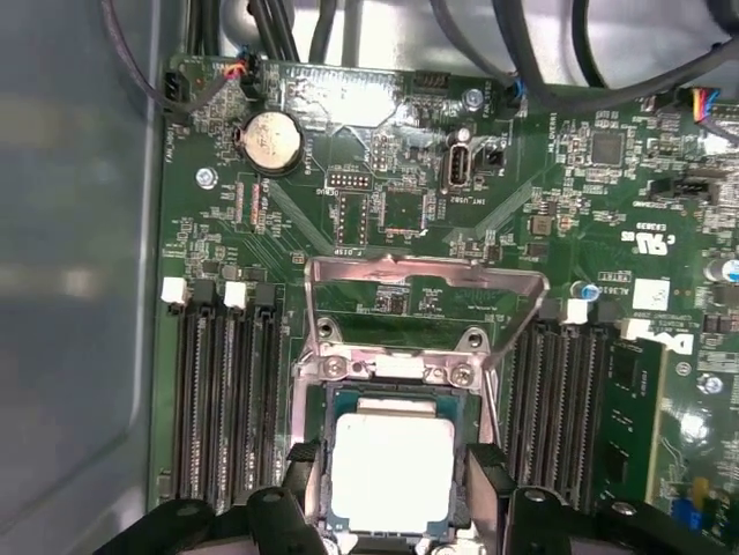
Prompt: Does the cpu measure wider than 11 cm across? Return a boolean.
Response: false

